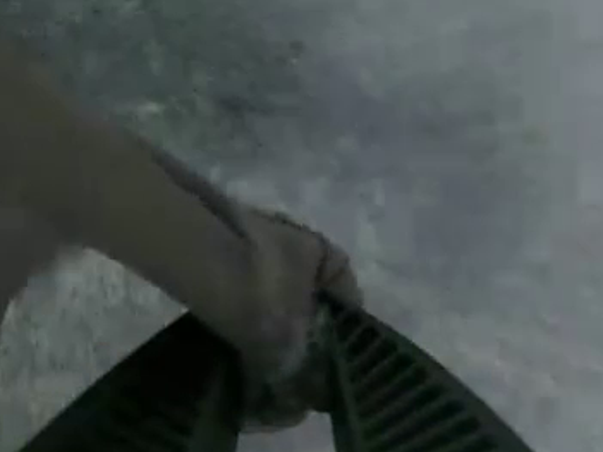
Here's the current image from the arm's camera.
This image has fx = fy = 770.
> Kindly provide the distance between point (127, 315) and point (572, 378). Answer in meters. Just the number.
0.21
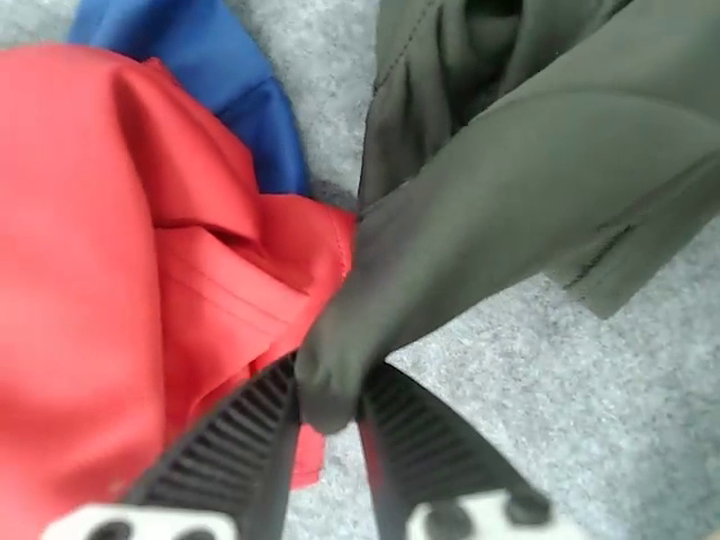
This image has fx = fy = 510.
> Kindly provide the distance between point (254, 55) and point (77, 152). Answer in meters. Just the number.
0.10
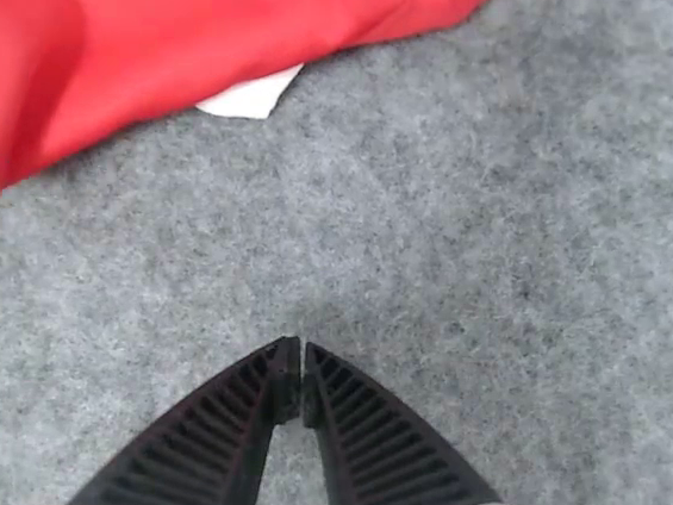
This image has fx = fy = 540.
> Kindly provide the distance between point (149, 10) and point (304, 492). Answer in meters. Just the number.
0.13
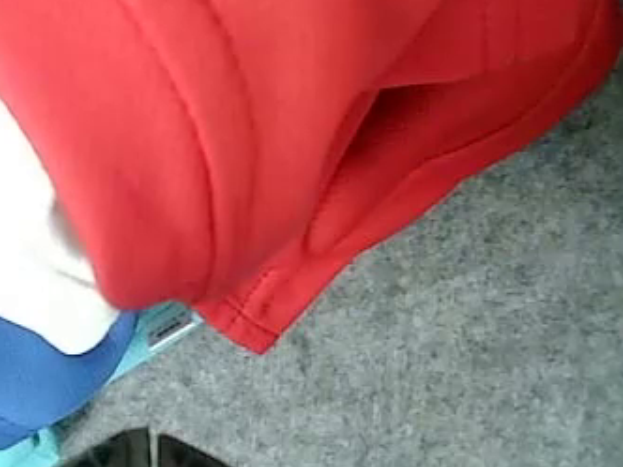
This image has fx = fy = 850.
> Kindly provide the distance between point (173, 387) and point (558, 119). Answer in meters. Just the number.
0.12
